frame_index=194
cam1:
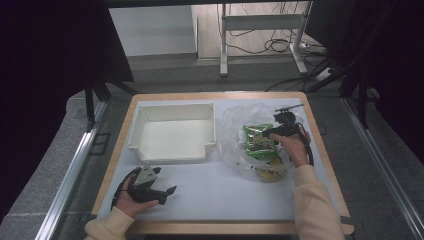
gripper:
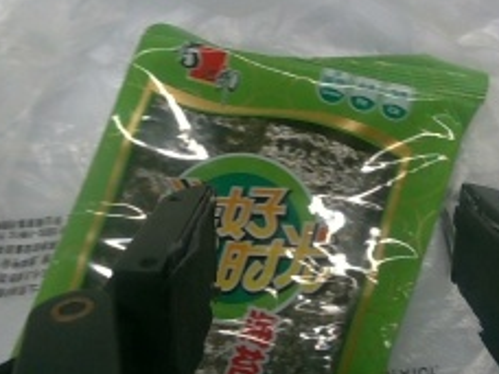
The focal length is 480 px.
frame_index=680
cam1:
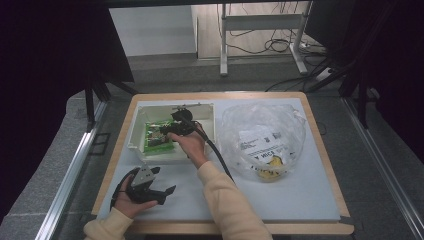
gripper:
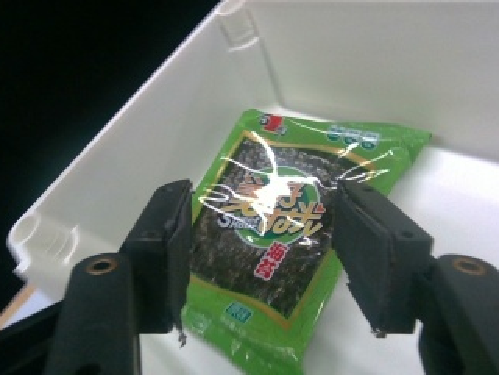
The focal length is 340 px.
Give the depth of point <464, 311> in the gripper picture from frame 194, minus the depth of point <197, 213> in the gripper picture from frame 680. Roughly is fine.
-7 centimetres.
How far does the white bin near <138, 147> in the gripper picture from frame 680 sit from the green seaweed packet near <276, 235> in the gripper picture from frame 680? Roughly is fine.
10 centimetres.
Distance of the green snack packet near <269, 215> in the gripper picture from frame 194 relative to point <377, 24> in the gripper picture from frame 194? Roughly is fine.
8 centimetres.
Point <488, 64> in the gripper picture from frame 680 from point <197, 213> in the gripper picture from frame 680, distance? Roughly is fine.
16 centimetres.
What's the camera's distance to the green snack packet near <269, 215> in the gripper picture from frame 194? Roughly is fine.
14 centimetres.
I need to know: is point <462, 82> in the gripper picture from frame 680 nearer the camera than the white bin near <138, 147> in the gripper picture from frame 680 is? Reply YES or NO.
YES.
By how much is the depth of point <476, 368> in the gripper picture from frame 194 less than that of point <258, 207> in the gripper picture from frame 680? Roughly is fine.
6 centimetres.
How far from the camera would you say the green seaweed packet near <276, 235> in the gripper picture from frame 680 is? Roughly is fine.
18 centimetres.
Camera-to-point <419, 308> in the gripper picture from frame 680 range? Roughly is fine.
7 centimetres.
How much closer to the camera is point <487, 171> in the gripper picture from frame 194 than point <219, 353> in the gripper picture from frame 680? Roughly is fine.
3 centimetres.
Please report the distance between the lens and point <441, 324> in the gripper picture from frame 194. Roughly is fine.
13 centimetres.
